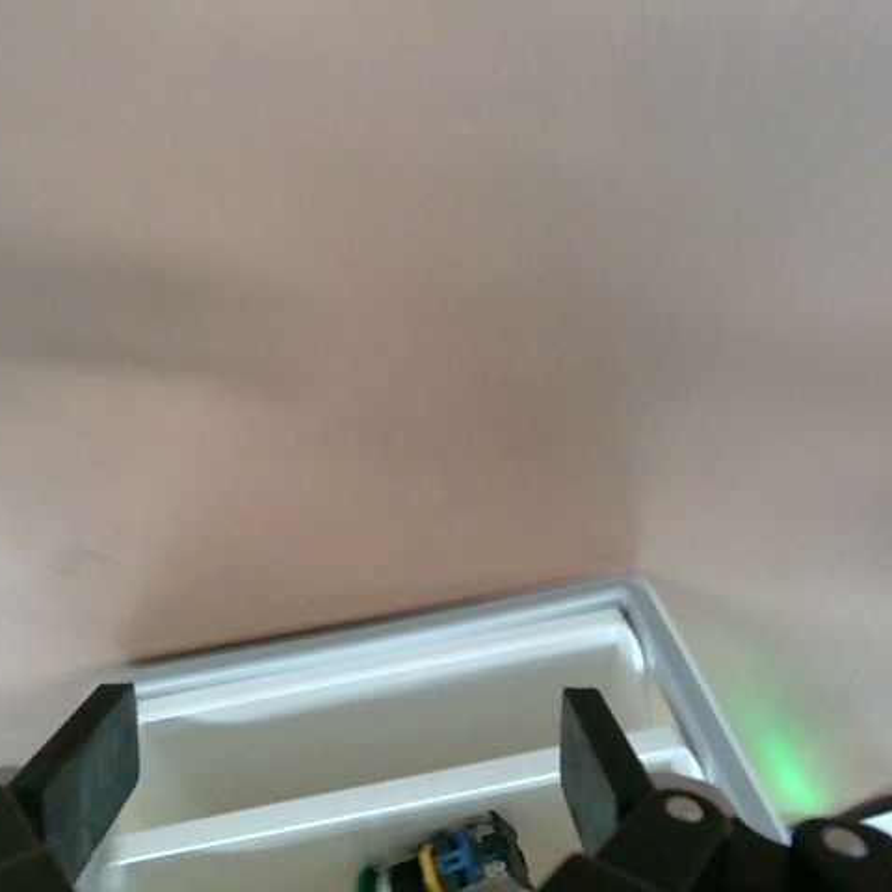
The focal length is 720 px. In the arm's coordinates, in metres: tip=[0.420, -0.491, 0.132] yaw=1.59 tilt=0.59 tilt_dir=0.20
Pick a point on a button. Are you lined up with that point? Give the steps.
Button: at (454, 863)
Where the gripper would land: (318, 387)
Gap right in the image: about 0.041 m
Gap up in the image: about -0.201 m
Image right, in the arm's axes = (cos(yaw), sin(yaw)) = (cos(1.59), sin(1.59)) = (-0.019, 1.000)
Image up, in the arm's axes = (-sin(yaw), cos(yaw)) = (-1.000, -0.019)
Move = gap right * image right + gap up * image up = 0.041 * (-0.019, 1.000) + (-0.201) * (-1.000, -0.019) = (0.200, 0.045) m
Goal = tip + move = (0.420, -0.491) + (0.200, 0.045) = (0.620, -0.446) m
Distance to move = sqrt(0.200^2 + 0.045^2) = 0.205 m
Lined up (within 0.02 m)? 0.205 >= 0.02, so no
